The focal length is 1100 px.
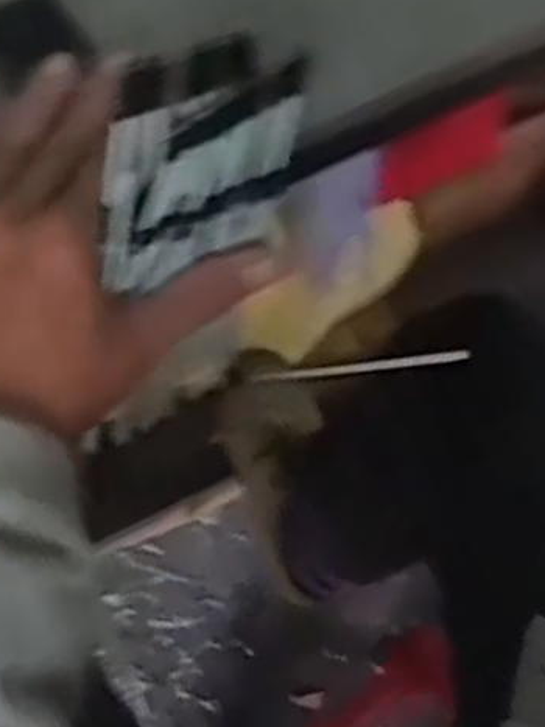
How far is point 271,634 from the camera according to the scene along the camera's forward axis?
111.1 cm

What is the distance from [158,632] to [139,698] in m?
0.064

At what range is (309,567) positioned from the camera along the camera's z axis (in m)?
0.940

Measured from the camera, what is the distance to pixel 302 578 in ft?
3.117

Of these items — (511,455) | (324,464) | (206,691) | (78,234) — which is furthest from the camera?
(206,691)

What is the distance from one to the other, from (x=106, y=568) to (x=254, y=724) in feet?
0.686

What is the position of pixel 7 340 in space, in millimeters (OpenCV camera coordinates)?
(-77, -7, 315)

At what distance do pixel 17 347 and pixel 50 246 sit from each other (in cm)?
3.3

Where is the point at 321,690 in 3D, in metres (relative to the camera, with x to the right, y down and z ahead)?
(0.047, 0.320, 1.096)

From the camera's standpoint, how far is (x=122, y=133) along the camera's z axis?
0.915 feet

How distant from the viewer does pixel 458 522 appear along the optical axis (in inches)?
26.09

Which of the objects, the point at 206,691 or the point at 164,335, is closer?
the point at 164,335

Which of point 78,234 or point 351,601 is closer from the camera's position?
point 78,234

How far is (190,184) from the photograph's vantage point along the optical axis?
28.9cm

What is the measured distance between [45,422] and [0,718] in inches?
3.47

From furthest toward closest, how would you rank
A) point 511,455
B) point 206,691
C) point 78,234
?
point 206,691 > point 511,455 > point 78,234

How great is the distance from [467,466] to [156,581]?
0.544m

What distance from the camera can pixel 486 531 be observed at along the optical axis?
65.1 centimetres

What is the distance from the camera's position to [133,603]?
3.627ft

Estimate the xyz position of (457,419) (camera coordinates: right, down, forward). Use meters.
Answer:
(0.105, 0.032, 0.644)

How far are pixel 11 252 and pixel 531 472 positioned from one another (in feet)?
1.258

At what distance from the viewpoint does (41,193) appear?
0.332 m

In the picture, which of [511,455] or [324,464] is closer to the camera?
[511,455]
